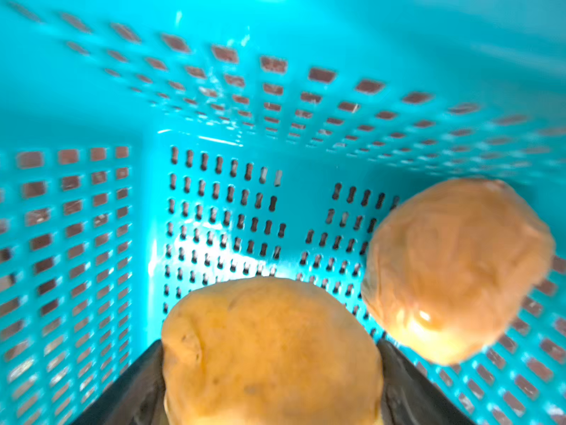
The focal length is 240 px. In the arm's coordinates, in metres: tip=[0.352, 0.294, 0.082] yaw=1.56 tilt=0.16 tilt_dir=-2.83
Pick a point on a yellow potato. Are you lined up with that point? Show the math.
Yellow potato: pixel (271, 357)
Spot straight below the gripper: (276, 261)
Gap right in the picture ≈ 0.001 m
Gap up in the picture ≈ 0.015 m, ignoring height (the point only appears below the landing spot because of the viewpoint)
Picture right, in the arm's axes = (cos(yaw), sin(yaw)) = (cos(1.56), sin(1.56)) = (0.011, 1.000)
Picture up, in the arm's axes = (-sin(yaw), cos(yaw)) = (-1.000, 0.011)
Move = gap right × picture right + gap up × picture up = 0.001 × (0.011, 1.000) + 0.015 × (-1.000, 0.011) = (-0.015, 0.001) m
New position = tip + move = (0.352, 0.294) + (-0.015, 0.001) = (0.337, 0.295) m
Distance to move = √((-0.015)² + 0.001²) = 0.015 m
Lined up (within 0.02 m)? 0.015 < 0.02, so yes
